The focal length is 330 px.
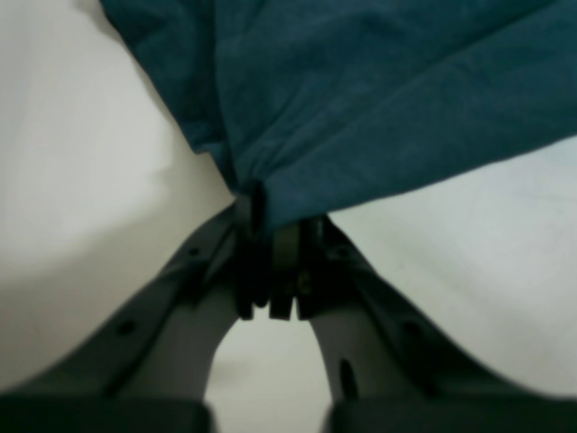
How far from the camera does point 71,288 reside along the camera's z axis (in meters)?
0.196

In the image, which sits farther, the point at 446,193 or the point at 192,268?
the point at 446,193

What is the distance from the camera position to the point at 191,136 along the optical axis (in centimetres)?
17.0

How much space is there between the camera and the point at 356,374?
7.4 centimetres

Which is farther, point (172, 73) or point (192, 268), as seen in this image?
point (172, 73)

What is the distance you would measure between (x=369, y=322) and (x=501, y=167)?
0.420 ft

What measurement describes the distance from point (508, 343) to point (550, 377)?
0.074 feet

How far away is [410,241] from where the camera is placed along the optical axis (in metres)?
0.163

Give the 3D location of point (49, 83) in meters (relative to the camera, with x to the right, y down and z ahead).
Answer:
(-0.148, -0.083, 0.195)

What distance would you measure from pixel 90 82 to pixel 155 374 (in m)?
0.195

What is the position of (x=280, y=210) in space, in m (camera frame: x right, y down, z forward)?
(-0.003, -0.002, 0.095)

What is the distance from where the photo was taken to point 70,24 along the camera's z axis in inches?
7.54

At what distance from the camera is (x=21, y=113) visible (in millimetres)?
200

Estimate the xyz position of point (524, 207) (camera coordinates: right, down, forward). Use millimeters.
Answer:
(108, -4, 154)

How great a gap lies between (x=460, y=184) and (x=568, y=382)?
4.01 inches

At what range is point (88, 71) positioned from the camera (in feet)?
0.623

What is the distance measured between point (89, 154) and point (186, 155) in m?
0.063

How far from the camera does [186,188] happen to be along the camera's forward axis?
0.591 ft

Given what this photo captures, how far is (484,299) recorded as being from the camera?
15.8 centimetres

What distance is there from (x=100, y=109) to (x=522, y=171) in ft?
0.739
